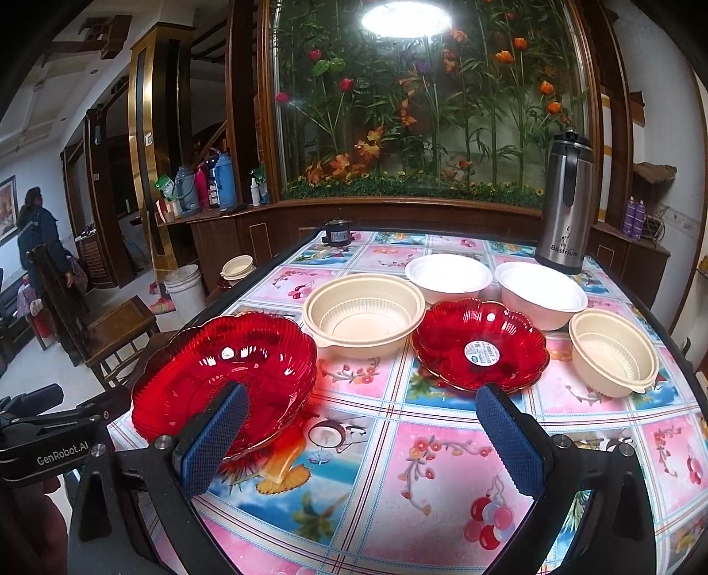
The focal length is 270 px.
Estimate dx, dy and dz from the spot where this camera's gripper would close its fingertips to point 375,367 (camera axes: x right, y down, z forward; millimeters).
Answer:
(14, 32, 161)

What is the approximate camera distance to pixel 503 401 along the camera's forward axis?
0.09m

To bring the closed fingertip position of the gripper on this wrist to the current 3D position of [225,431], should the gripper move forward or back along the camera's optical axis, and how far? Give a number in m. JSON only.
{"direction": "back", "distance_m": 0.049}

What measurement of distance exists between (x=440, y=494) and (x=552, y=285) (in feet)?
1.18

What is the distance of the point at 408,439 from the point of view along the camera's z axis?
0.21 m

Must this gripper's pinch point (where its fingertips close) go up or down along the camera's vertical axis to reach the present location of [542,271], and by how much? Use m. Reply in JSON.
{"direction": "up", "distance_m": 0.090}

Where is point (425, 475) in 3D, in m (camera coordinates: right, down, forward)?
(0.049, 0.133, 0.178)

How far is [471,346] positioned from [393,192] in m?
1.19

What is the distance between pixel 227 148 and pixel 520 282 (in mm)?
1832

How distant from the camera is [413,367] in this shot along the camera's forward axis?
28.6cm

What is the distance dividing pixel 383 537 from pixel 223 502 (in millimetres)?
125

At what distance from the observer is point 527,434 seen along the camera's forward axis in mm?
65

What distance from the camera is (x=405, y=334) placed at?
274 mm

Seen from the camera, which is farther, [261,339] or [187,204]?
[187,204]

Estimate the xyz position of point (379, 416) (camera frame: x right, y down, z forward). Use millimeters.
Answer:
(16, 102, 234)

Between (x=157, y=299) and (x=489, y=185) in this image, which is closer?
(x=489, y=185)

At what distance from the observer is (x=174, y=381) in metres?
0.26

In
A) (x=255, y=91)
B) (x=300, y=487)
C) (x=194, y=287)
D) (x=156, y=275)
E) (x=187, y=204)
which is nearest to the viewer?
(x=300, y=487)

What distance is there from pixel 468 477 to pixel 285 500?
0.467 feet

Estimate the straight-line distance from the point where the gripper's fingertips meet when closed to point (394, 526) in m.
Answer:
0.12

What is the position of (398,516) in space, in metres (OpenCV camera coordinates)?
(0.026, 0.151, 0.150)

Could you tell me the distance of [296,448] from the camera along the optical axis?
8.07 inches

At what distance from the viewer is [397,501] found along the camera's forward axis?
0.16m

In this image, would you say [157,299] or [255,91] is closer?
[255,91]

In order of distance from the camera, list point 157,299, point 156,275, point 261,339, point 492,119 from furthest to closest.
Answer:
point 157,299, point 156,275, point 492,119, point 261,339

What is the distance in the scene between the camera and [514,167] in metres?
1.10

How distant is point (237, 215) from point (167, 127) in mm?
1168
